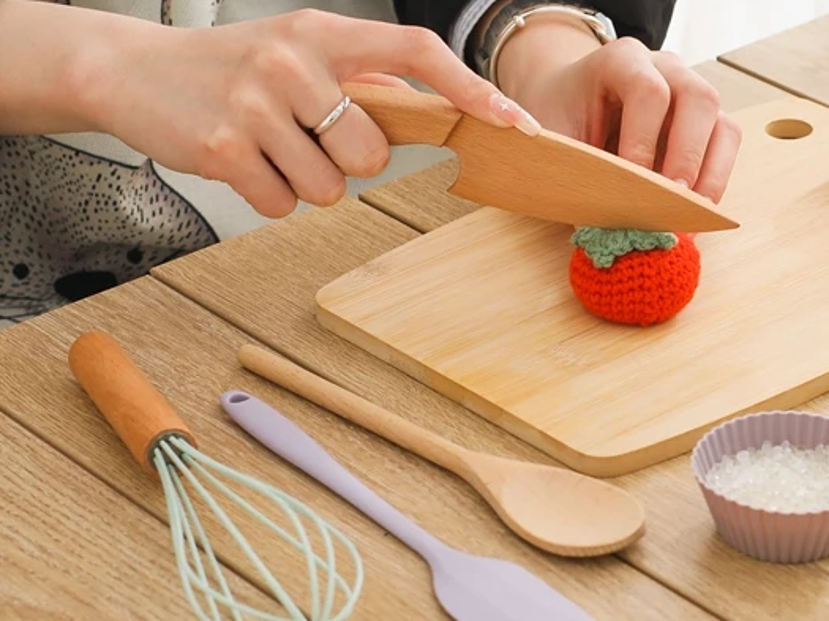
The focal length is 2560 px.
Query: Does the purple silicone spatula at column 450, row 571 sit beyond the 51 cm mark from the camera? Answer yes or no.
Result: yes
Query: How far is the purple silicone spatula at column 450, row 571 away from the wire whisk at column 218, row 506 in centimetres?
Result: ~9.4 cm
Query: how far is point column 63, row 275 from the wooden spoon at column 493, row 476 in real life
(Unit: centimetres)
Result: ~44.1 cm
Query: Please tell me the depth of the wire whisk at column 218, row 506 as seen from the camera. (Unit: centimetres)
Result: ~97.0 cm
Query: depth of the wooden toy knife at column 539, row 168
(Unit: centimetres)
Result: ~106.0 cm
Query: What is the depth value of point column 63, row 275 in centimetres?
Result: ~135.0 cm
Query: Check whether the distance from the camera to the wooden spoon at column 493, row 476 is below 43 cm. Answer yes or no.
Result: no
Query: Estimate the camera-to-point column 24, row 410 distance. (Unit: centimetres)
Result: ~104.6 cm
